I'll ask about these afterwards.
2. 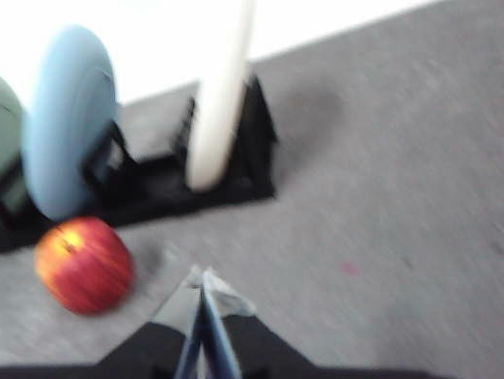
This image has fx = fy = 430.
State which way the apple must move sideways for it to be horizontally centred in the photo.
Right

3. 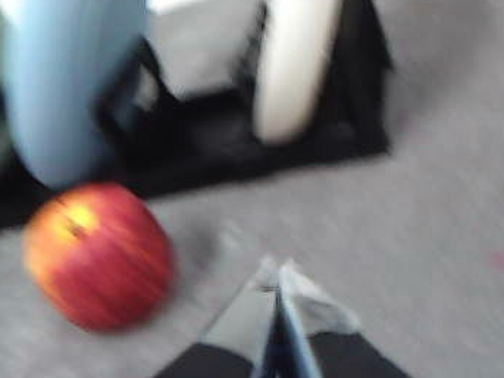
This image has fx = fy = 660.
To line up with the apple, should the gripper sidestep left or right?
Left

